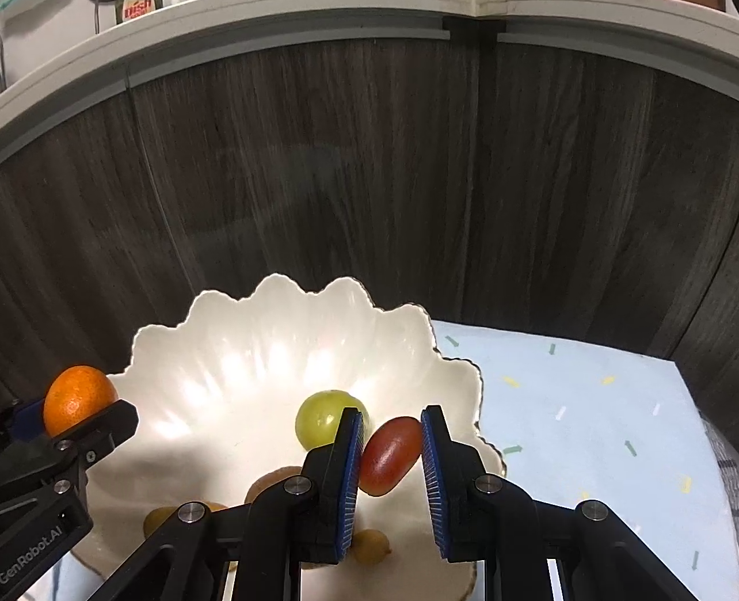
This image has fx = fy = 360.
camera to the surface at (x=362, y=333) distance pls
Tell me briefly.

Maybe 0.266 meters.

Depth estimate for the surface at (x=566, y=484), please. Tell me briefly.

About 0.195 meters from the camera.

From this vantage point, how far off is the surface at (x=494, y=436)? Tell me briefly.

0.234 meters.

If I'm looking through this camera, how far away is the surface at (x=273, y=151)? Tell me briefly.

0.380 meters, roughly.

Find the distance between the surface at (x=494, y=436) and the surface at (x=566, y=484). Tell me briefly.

The distance is about 0.066 meters.

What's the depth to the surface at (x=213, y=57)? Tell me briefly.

The surface at (x=213, y=57) sits about 0.285 meters away.

